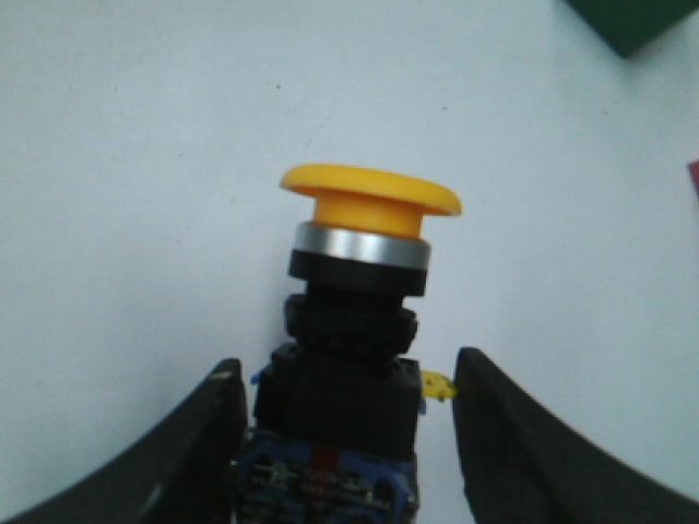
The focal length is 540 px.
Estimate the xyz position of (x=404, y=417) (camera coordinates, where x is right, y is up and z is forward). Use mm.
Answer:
(11, -31, 101)

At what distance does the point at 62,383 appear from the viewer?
0.195 meters

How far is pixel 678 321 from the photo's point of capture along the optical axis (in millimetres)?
244

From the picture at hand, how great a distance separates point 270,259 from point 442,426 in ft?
0.320

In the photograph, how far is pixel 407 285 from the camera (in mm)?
104

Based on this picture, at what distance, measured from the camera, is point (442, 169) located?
0.229m

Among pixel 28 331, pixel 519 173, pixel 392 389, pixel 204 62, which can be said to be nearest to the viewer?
pixel 392 389

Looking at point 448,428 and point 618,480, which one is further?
point 448,428

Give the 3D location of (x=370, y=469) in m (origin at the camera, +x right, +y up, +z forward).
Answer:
(0.005, -0.040, 0.099)

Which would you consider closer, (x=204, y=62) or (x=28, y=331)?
(x=28, y=331)

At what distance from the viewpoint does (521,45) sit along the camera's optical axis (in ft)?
0.790

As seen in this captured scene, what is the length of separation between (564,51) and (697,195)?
0.091 meters

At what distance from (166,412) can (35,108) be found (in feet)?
0.403

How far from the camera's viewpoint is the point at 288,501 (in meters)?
0.099

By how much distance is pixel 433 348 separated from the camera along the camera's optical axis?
0.729ft

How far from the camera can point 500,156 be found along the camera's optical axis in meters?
0.235

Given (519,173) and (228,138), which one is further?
(519,173)

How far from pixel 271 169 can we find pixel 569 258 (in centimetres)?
13.4

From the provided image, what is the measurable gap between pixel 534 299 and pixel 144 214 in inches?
6.45

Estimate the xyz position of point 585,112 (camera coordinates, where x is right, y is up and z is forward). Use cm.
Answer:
(10.8, 6.1, 24.4)

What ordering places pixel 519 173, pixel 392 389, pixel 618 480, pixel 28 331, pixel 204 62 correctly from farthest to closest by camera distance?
pixel 519 173
pixel 204 62
pixel 28 331
pixel 392 389
pixel 618 480

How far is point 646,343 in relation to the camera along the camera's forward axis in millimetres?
240

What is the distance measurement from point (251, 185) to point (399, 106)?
0.232ft
